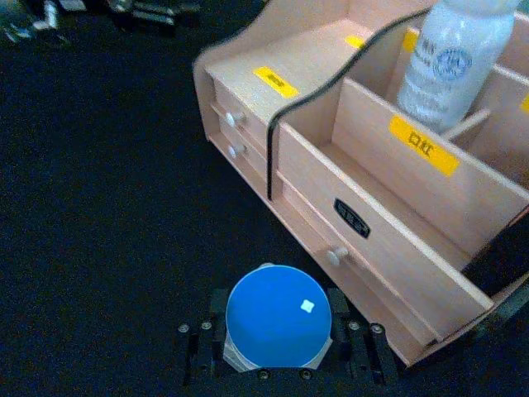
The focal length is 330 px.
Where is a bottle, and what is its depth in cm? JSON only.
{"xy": [465, 33], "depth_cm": 16.4}
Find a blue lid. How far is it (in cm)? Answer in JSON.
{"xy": [267, 335], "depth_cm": 15.0}
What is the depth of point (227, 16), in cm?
54.6
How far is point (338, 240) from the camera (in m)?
0.24
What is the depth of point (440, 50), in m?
0.17
